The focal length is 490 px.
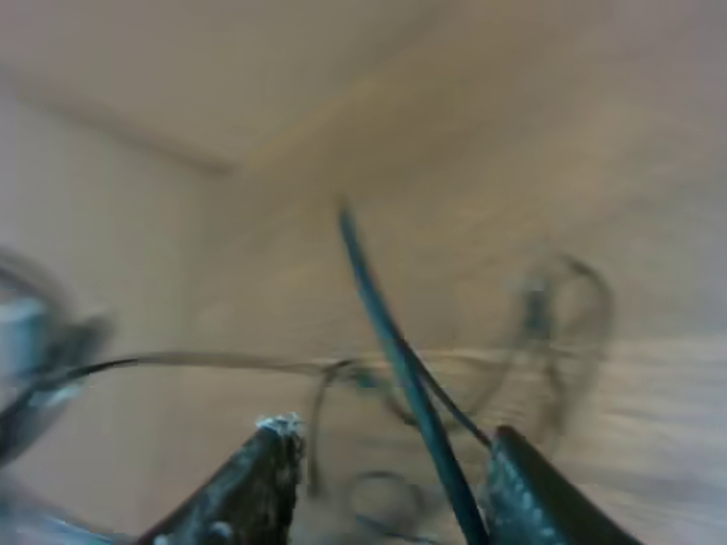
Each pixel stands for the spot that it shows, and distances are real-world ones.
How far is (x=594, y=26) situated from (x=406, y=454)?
365 mm

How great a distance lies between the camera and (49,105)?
845mm

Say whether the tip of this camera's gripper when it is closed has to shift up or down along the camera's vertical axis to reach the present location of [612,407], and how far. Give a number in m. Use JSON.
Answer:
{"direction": "down", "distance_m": 0.045}

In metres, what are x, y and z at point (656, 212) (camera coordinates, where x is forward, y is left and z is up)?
(0.283, -0.177, 0.036)

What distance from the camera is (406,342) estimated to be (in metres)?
0.433

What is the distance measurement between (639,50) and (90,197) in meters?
0.876

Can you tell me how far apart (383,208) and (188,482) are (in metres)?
0.511

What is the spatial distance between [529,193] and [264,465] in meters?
0.335

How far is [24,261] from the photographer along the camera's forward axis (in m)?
0.816

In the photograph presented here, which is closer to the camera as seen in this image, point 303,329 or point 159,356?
point 303,329

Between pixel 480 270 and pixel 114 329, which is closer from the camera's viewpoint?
pixel 480 270

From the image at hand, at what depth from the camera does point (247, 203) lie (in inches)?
33.32

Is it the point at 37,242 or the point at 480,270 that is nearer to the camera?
the point at 480,270

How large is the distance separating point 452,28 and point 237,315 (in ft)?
1.616

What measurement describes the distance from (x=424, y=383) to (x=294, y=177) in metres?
0.423

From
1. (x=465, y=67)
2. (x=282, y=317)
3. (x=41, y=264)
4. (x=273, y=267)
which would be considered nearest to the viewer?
(x=465, y=67)

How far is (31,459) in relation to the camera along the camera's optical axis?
772mm

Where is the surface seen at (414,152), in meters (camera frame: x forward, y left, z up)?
(0.502, -0.053, 0.124)

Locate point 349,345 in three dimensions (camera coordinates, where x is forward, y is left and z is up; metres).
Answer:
(0.502, 0.014, -0.074)

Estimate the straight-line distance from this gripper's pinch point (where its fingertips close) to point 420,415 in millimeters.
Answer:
315

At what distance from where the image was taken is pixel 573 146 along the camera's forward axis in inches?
13.57

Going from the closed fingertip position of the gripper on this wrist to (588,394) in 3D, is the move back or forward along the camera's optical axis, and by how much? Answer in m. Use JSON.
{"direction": "forward", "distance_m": 0.194}

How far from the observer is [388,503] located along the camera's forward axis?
0.399 meters

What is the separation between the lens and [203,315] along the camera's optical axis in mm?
866

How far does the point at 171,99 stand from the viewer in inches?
30.48

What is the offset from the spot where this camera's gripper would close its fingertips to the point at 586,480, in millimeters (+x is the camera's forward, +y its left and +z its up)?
(182, -123, -87)

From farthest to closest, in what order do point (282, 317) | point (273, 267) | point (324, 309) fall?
point (273, 267) > point (282, 317) > point (324, 309)
